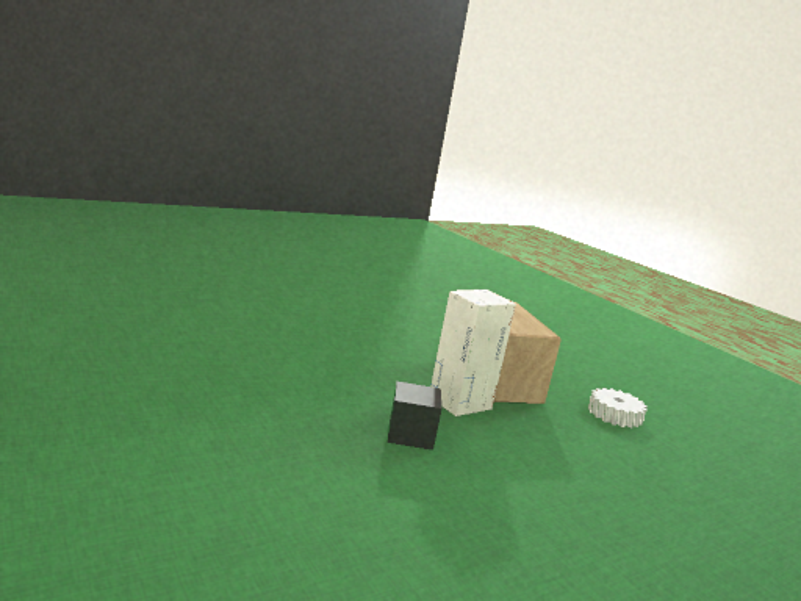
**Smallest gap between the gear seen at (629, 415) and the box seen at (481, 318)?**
8.3 centimeters

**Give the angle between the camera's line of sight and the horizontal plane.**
17°

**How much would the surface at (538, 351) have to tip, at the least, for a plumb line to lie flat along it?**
0°

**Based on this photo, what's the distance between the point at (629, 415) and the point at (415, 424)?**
18.3 centimeters

